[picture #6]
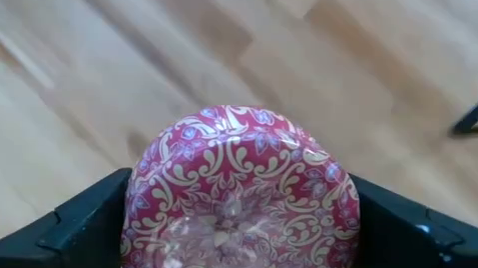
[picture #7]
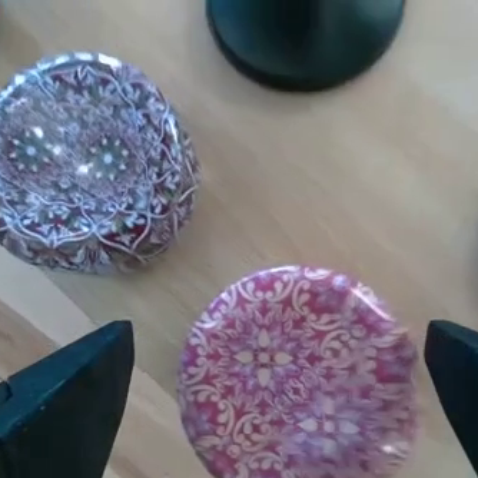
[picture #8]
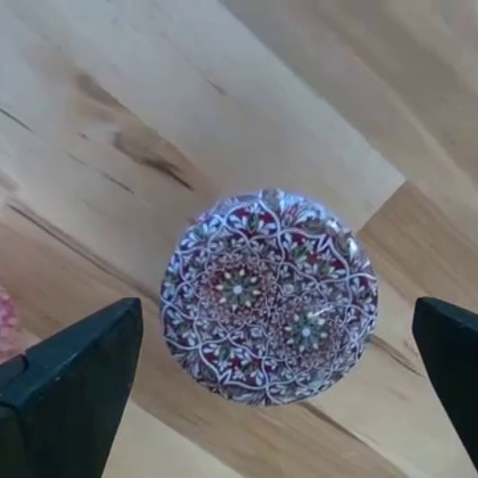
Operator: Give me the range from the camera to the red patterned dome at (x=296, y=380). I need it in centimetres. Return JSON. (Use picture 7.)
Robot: {"result_cm": 11.2}
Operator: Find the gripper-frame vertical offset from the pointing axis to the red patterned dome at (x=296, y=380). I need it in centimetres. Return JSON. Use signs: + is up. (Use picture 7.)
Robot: {"up_cm": -1.1}
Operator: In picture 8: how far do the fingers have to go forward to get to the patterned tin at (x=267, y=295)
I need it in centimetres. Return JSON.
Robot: {"result_cm": 0.8}
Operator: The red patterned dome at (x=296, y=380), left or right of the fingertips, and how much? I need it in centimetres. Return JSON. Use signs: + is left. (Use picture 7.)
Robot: {"left_cm": -0.2}
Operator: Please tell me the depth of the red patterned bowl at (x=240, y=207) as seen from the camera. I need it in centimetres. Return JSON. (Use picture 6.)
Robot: {"result_cm": 8.5}
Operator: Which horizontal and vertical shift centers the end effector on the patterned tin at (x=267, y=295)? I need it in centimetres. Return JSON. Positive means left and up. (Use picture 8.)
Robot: {"left_cm": 0.5, "up_cm": 0.1}
